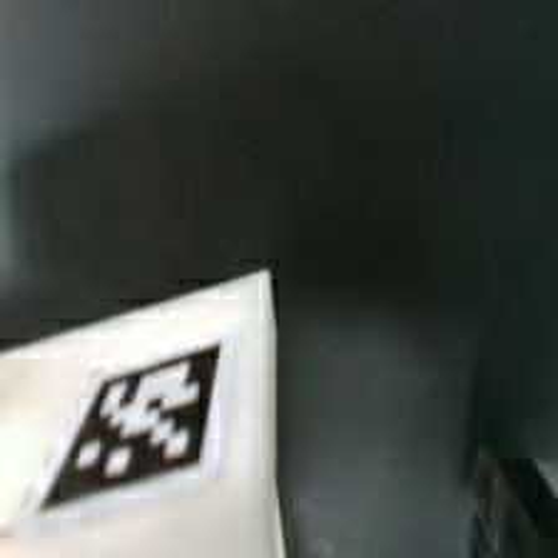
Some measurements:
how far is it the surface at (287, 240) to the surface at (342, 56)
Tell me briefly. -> About 2.2 cm apart.
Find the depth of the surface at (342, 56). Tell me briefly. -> It's roughly 7.3 cm from the lens.
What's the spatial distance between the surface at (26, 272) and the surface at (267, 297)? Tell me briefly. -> About 4.8 cm.
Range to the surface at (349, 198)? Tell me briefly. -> It's 7.7 cm away.
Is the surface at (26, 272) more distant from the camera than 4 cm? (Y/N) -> Y
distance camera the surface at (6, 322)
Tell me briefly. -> Depth: 8.0 cm.
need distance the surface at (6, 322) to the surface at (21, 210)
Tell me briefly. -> Roughly 1.4 cm in a straight line.
